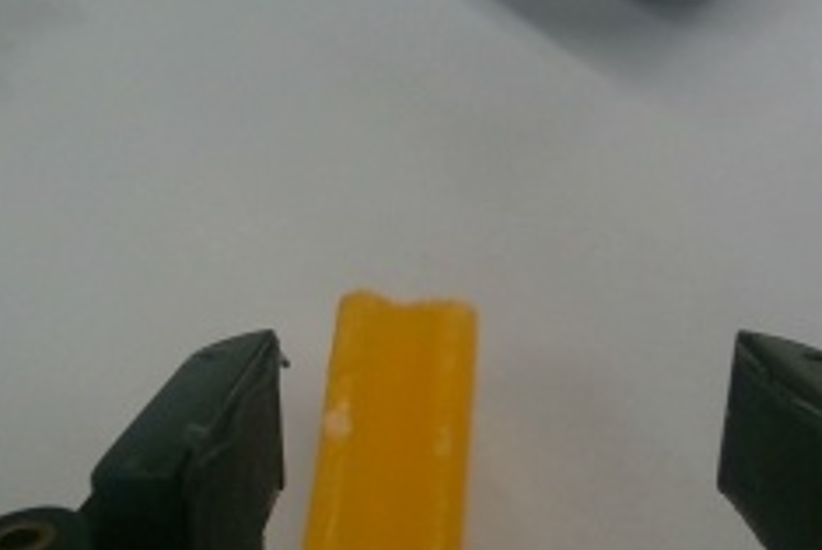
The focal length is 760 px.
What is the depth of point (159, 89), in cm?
25.9
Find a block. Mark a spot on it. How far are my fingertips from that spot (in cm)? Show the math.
Where the fingertips would meet: pixel (499, 387), depth ≈ 11.2 cm
Block: pixel (386, 537), depth ≈ 13.4 cm
Forward = object depth - fingertip depth = 13.4 - 11.2 = 2.2 cm
Right of the fingertips ≈ -1.8 cm
Down from the fingertips ≈ 2.8 cm
Distance = sqrt(forward^2 + right^2 + down^2) = sqrt(2.2^2 + (-1.8)^2 + 2.8^2) = 4.0 cm
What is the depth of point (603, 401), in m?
0.215
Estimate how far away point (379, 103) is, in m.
0.255
